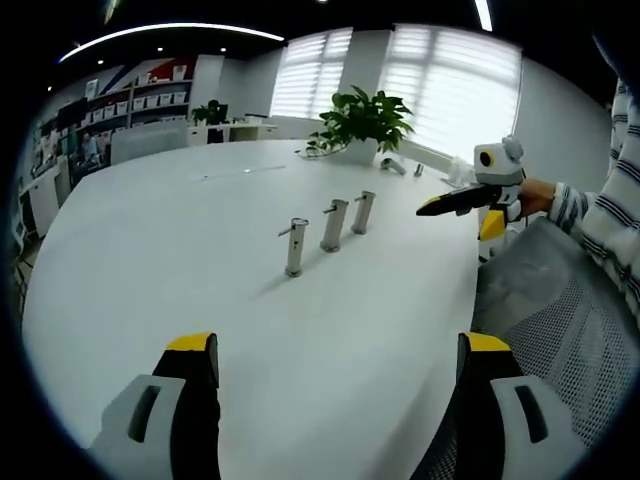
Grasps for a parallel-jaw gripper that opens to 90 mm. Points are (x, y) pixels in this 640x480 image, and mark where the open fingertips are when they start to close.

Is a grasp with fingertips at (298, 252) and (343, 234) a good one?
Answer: No

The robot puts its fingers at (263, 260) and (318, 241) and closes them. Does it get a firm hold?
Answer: Yes

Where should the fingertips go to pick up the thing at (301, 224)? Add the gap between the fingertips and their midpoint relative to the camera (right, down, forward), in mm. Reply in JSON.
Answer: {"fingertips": [[269, 253], [309, 243]], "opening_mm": 46, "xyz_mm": [-42, 4, 205]}

